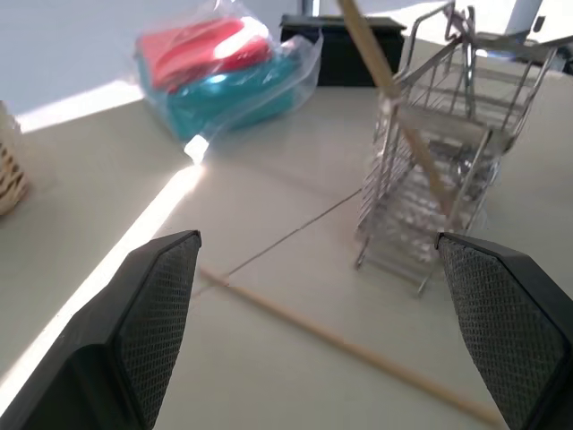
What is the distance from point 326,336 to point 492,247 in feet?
0.582

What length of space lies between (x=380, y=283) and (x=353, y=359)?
0.071 metres

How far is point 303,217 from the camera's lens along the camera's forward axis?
13.30 inches

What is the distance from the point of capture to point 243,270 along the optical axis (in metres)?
0.286

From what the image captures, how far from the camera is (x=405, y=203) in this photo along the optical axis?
0.896ft

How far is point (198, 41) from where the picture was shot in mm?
477

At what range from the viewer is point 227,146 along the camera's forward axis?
0.442 meters

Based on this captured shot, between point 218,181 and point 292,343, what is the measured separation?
0.676ft

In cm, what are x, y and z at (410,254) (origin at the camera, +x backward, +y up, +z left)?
(-28.9, -3.1, -10.0)

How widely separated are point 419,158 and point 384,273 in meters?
0.101

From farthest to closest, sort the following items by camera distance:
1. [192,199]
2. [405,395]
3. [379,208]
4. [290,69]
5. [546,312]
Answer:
[290,69], [192,199], [379,208], [405,395], [546,312]

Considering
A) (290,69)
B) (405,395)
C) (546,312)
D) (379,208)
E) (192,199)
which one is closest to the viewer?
(546,312)

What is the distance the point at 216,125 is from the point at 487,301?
0.409 meters

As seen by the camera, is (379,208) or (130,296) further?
(379,208)

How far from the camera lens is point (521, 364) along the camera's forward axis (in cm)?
6.6

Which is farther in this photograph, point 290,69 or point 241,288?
point 290,69

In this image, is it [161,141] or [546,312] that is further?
[161,141]

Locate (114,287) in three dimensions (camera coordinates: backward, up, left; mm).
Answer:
(-66, -13, 32)

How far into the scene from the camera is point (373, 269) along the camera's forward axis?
0.950 ft

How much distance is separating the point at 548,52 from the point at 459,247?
0.993 ft

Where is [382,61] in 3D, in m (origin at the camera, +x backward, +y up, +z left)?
(-0.202, 0.089, -0.055)

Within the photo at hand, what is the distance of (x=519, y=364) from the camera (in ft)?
0.218

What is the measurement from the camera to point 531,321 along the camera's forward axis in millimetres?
63
